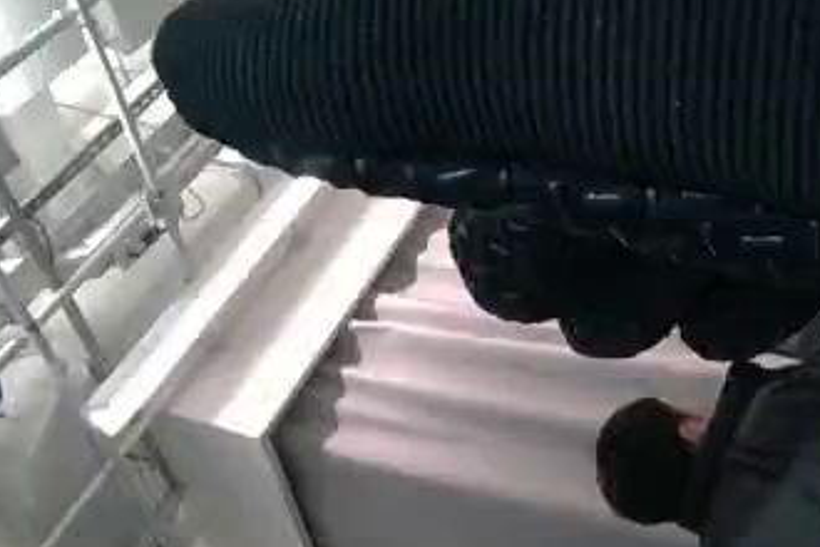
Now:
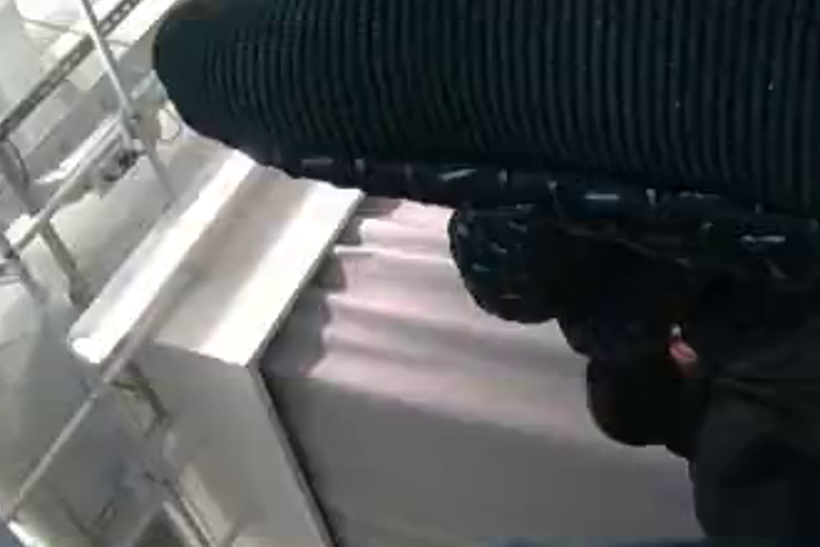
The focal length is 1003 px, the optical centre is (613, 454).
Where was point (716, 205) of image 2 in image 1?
on the gripper
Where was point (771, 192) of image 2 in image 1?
on the gripper
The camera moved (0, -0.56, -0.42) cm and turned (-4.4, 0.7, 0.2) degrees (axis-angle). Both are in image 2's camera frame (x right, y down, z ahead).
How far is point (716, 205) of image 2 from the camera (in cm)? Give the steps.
In image 1: it moves with the camera, so can't triangulate
Estimated depth ≈ 7.4 cm
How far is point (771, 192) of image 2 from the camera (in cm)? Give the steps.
In image 1: it moves with the camera, so can't triangulate
Estimated depth ≈ 7.2 cm
